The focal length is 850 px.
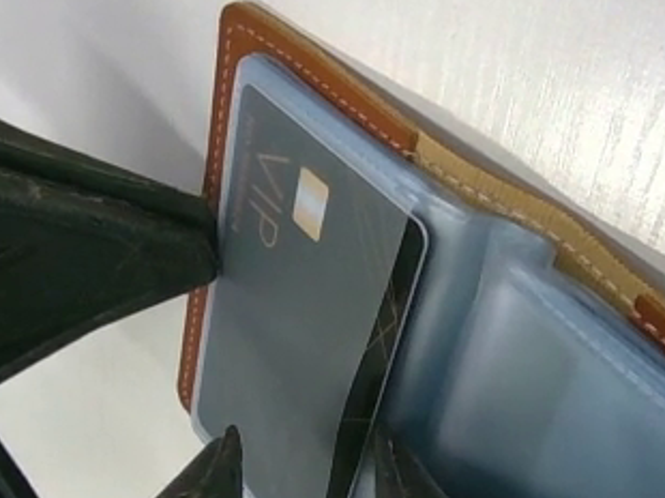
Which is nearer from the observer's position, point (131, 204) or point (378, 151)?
point (378, 151)

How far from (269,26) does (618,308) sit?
0.273 feet

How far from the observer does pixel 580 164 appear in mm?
114

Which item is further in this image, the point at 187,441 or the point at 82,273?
the point at 187,441

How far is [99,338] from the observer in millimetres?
263

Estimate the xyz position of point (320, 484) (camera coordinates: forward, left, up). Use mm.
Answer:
(158, 2, -45)

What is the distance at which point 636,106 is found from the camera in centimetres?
10.6

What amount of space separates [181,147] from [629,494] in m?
0.130

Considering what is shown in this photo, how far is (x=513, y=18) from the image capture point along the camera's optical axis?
118mm

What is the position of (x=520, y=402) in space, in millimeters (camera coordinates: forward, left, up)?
(116, -26, -21)

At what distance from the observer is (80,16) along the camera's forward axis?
8.77 inches

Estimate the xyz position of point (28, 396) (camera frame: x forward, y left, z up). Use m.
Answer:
(0.337, 0.123, -0.060)

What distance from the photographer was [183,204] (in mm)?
175

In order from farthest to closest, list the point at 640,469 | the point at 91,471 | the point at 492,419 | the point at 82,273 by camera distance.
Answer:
the point at 91,471 → the point at 82,273 → the point at 492,419 → the point at 640,469

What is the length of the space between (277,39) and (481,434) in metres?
0.079

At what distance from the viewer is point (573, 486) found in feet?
0.360

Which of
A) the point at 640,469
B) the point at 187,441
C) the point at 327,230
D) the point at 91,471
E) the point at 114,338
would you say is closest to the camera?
the point at 640,469

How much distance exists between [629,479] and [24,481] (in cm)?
34.8

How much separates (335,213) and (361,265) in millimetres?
10

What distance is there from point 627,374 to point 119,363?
186 mm

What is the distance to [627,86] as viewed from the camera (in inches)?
4.19

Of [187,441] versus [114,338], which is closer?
[187,441]

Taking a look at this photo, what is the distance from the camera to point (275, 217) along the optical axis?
6.15 inches
